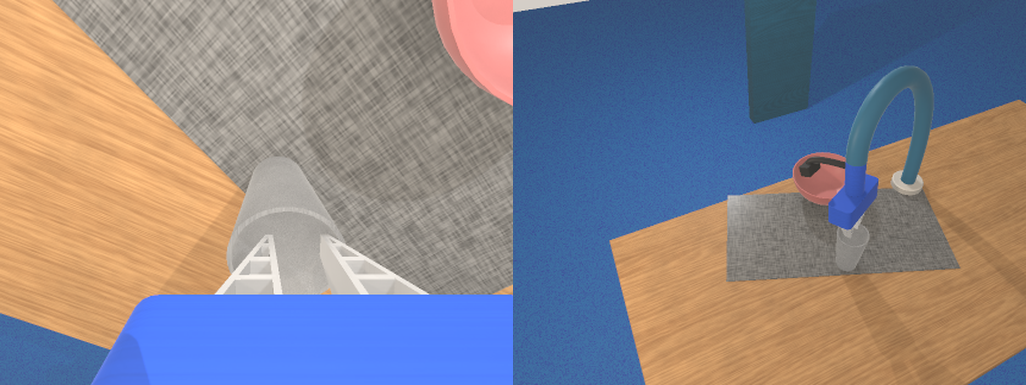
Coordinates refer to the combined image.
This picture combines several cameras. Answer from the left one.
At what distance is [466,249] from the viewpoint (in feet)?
1.017

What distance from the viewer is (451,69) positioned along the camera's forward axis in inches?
8.79

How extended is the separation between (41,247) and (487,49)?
0.480m

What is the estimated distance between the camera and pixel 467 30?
0.202 metres

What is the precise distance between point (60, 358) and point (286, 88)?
2.189 m

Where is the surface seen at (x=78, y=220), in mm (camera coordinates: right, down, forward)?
(-199, 28, 306)

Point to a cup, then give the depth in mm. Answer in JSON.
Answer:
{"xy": [284, 226], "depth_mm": 250}

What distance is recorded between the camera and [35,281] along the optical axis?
0.351m

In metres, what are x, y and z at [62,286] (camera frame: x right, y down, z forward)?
(-0.245, 0.114, 0.354)

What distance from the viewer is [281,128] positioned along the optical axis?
0.250 meters

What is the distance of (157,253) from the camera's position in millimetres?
325

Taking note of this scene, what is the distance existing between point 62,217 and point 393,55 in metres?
0.369

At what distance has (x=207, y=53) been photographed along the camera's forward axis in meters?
0.221

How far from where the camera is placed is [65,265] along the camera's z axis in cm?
33.7
